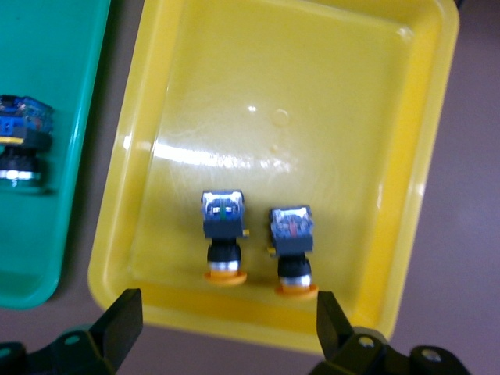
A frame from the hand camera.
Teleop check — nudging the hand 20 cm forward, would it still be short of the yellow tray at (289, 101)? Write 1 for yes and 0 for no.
0
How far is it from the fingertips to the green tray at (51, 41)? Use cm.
about 27.7 cm
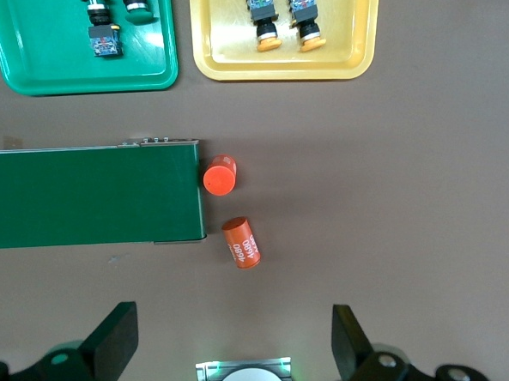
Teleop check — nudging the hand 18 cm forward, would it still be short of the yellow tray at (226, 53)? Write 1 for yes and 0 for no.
1
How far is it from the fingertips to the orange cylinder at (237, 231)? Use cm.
about 39.4 cm
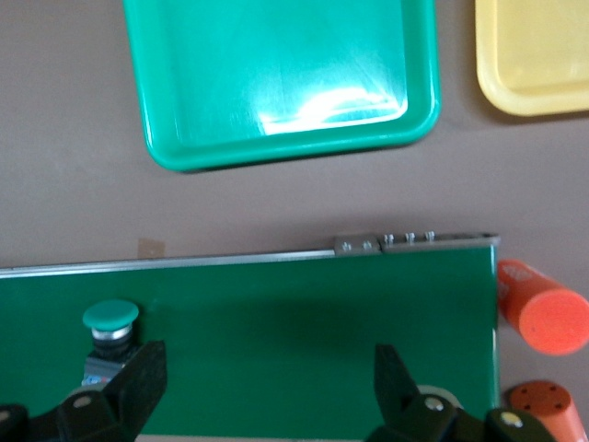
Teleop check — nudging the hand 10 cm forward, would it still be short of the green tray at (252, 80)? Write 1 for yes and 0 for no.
1
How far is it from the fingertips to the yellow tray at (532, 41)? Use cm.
about 30.5 cm
